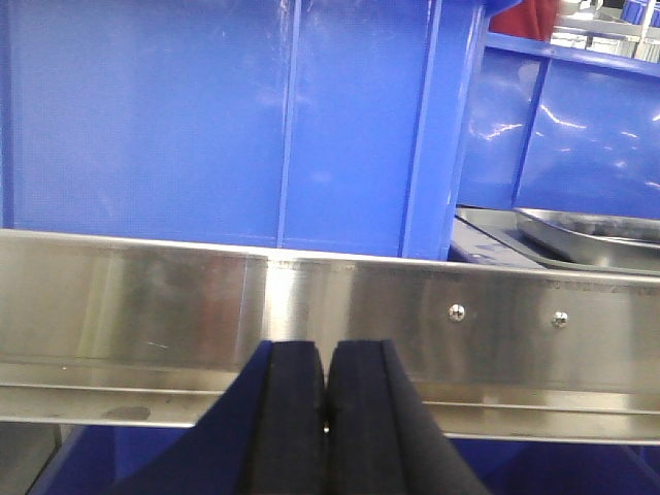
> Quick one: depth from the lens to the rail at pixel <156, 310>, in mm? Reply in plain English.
It's 260 mm away.
